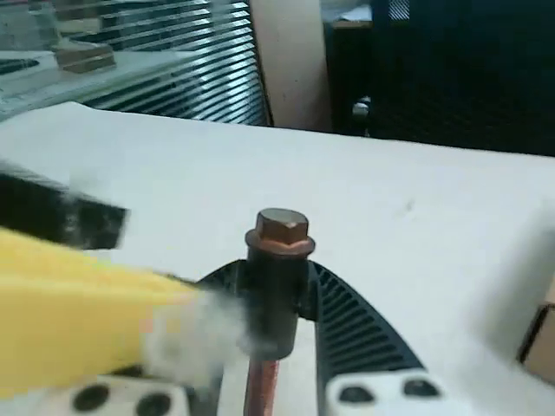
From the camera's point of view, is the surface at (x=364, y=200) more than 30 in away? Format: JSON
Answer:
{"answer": false}
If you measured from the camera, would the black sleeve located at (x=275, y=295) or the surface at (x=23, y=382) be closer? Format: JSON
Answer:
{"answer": "surface at (x=23, y=382)"}
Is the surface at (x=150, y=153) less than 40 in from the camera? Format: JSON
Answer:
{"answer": true}
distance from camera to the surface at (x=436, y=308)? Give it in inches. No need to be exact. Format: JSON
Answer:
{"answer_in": 9}
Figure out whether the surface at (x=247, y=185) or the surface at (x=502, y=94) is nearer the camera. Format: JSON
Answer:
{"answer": "surface at (x=247, y=185)"}
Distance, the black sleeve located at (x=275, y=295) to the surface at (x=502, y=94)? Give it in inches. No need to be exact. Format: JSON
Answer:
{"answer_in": 26}
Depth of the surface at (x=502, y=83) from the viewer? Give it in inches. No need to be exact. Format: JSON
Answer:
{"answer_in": 25}
